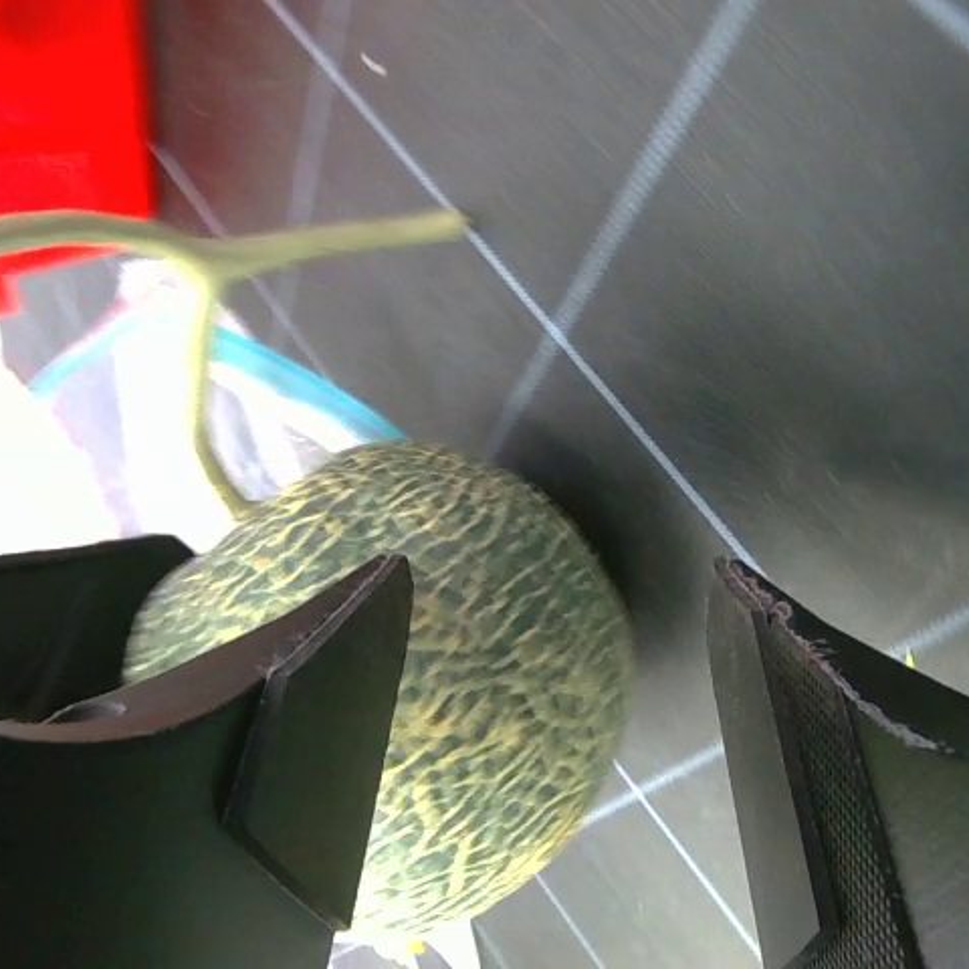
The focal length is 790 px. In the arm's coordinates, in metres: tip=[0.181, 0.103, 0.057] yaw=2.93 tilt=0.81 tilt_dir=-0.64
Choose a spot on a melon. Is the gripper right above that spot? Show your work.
Melon: at (467, 667)
Going straight down, the gripper lands at: (719, 472)
Offset right in the picture ≈ -0.013 m
Offset up in the picture ≈ -0.022 m
Picture right, in the arm's axes = (cos(yaw), sin(yaw)) = (cos(2.93), sin(2.93)) = (-0.978, 0.210)
Picture up, in the arm's axes = (-sin(yaw), cos(yaw)) = (-0.210, -0.978)
Move = offset right × picture right + offset up × picture up = -0.013 × (-0.978, 0.210) + (-0.022) × (-0.210, -0.978) = (0.017, 0.019) m
Target = tip + move = (0.181, 0.103) + (0.017, 0.019) = (0.198, 0.122) m
Distance to move = √(0.017² + 0.019²) = 0.025 m
Lined up (within 0.02 m)? 0.025 ≥ 0.02, so no
